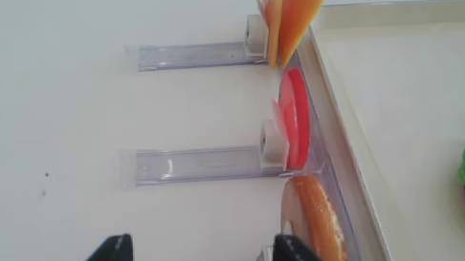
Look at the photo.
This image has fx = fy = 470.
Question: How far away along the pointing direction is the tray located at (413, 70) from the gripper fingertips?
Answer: Approx. 36.8 centimeters.

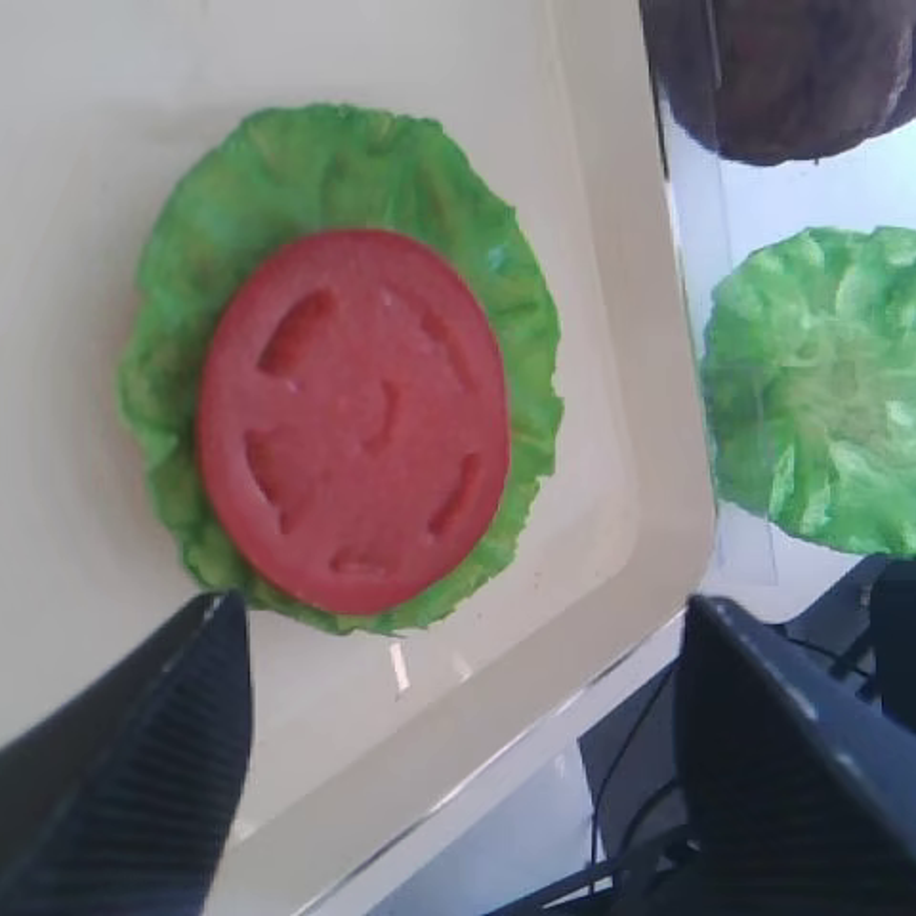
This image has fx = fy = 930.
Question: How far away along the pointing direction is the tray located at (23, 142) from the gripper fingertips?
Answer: Approx. 8.9 centimeters.

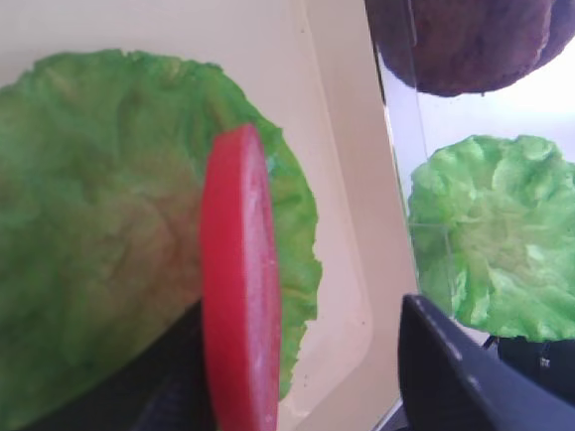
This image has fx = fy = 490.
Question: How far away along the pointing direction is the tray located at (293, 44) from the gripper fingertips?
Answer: Approx. 10.5 centimeters.

